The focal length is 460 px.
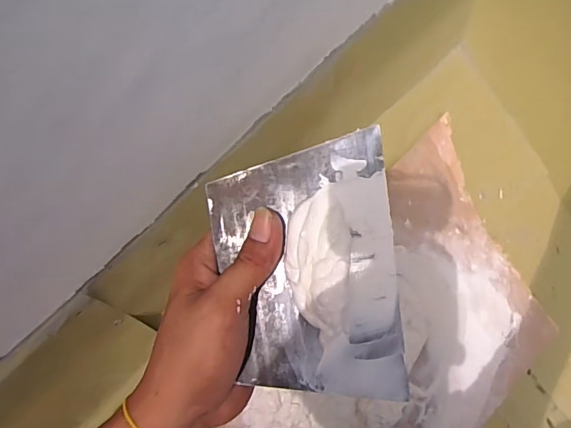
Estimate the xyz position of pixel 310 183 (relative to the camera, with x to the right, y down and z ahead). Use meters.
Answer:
(0.014, -0.016, 0.256)

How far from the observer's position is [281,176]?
25.8 centimetres

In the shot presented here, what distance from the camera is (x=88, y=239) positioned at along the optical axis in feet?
0.96

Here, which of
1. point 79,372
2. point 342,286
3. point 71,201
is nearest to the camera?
point 342,286

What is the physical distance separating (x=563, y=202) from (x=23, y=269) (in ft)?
1.91

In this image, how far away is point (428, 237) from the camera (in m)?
0.50

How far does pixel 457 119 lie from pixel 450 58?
6.5 cm

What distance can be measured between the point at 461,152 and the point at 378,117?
0.12m

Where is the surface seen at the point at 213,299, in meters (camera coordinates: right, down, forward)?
(-0.037, 0.044, 0.232)

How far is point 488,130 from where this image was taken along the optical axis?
1.752 feet

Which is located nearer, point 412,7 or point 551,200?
point 412,7

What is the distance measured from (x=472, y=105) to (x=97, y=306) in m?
0.44

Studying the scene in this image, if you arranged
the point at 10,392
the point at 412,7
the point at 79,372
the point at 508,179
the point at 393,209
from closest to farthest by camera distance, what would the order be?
the point at 10,392 → the point at 79,372 → the point at 412,7 → the point at 393,209 → the point at 508,179

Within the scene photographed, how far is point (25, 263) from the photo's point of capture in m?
0.25

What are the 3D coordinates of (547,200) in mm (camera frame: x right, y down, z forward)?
(328, -16, 561)

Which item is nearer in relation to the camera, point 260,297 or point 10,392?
point 260,297

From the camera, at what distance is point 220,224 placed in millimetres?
261

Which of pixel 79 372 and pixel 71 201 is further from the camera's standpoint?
pixel 79 372

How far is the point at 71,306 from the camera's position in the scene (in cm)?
31.1

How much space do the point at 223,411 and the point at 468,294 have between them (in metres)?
0.37

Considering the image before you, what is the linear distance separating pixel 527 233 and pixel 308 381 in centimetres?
43.6

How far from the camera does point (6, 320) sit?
27.5cm

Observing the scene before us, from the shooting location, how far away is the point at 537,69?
50.7 centimetres
